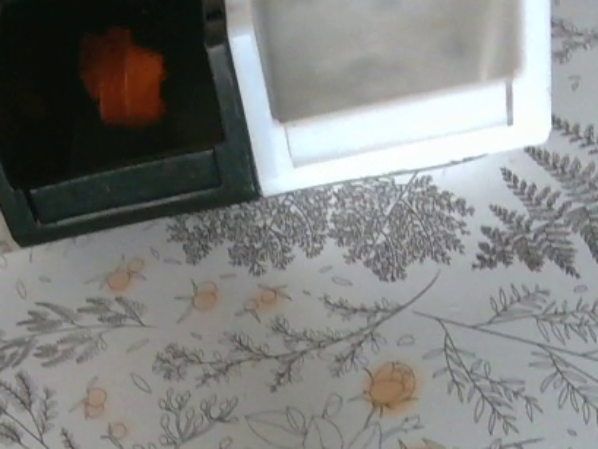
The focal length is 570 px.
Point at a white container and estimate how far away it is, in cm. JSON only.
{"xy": [383, 62], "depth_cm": 30.4}
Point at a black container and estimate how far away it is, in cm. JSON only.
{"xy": [67, 177], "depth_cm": 26.1}
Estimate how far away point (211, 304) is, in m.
0.27
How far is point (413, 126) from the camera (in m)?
0.23
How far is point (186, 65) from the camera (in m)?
0.34
